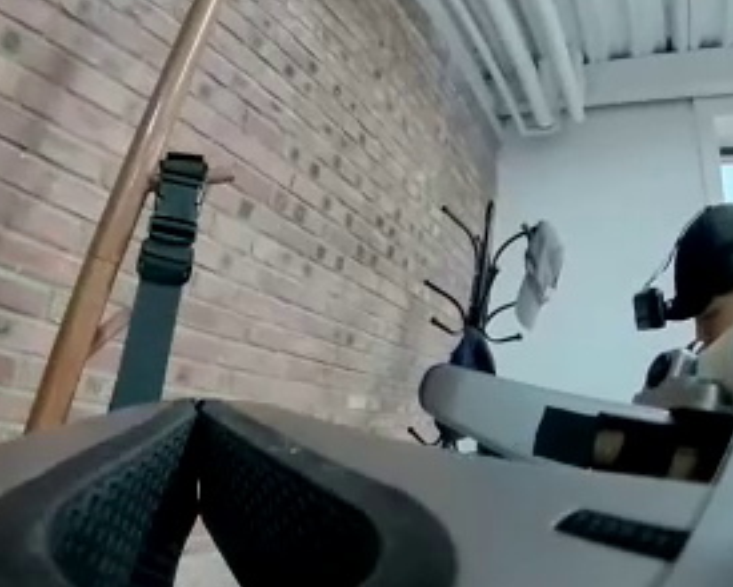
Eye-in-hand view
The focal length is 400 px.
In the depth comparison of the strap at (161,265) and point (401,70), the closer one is the strap at (161,265).
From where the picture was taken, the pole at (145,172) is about 0.297 meters away.
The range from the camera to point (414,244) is 1.504 meters.
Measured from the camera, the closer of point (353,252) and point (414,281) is point (353,252).
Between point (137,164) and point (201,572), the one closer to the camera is point (137,164).
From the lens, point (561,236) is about 2.187 meters away.
